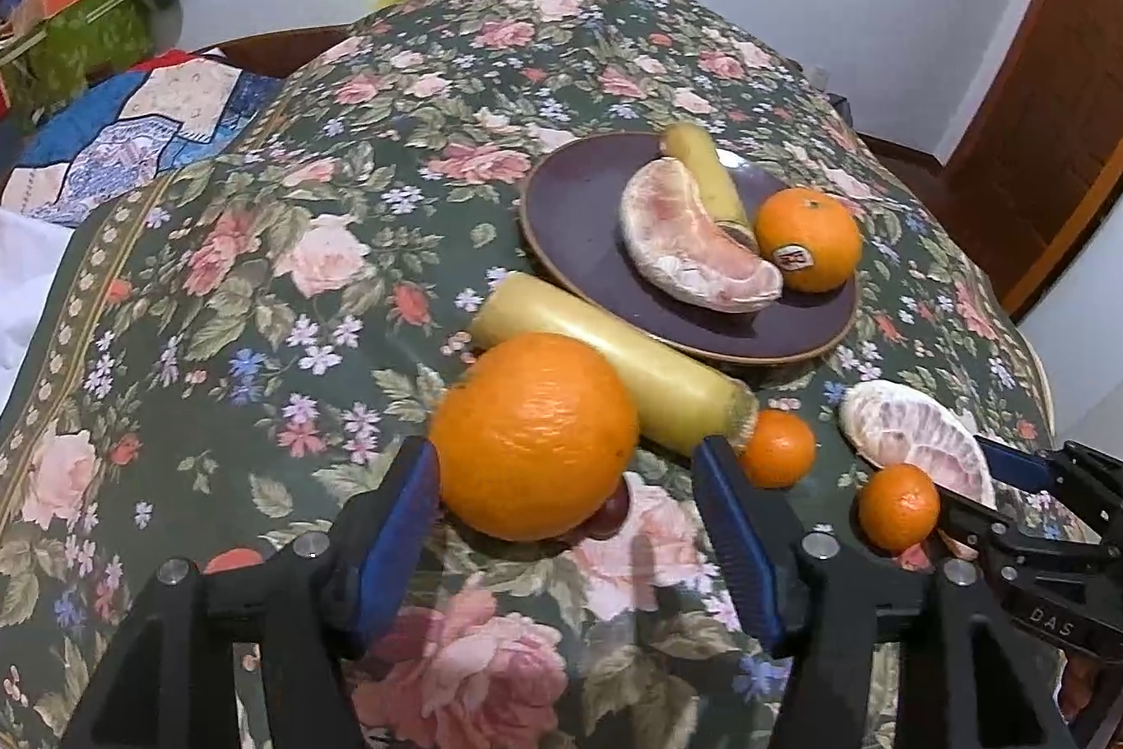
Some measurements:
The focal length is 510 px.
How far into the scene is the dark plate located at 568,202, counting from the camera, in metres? Maybe 0.272 m.
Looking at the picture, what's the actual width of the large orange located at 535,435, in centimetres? I'd say 5.8 cm.
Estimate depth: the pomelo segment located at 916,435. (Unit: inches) Around 7.5 in.
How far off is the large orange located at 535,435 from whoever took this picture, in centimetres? Looks like 12.7 cm.
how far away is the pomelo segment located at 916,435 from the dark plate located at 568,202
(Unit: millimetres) Approximately 217 mm.
